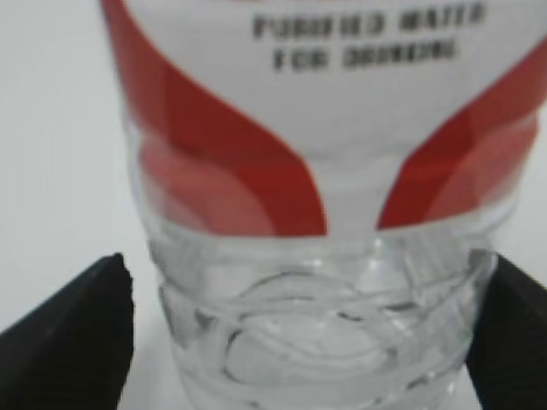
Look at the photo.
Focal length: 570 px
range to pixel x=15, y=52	13.4 in
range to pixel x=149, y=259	8.5 in
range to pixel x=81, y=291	4.1 in
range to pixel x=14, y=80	12.4 in
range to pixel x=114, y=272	4.4 in
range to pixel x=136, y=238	8.8 in
